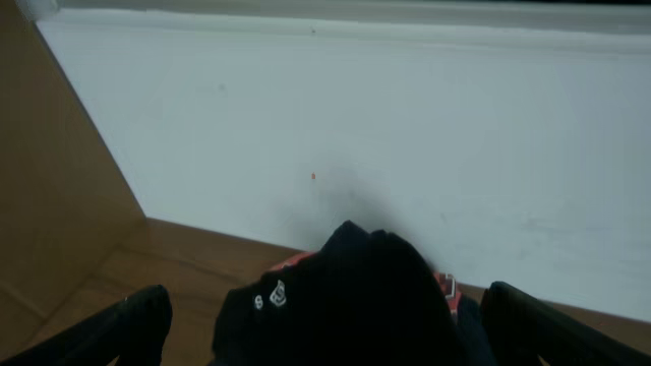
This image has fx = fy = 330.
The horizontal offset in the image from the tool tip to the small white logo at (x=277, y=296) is 0.047 m to the left.
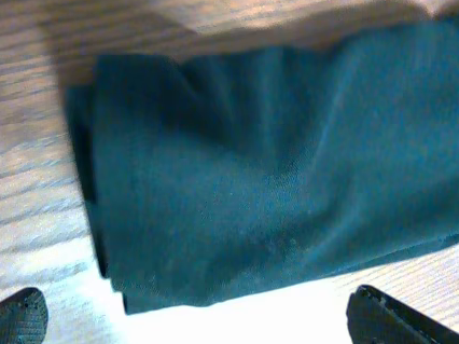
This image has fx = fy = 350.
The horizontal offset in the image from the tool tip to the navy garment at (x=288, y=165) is 0.047 m to the right.
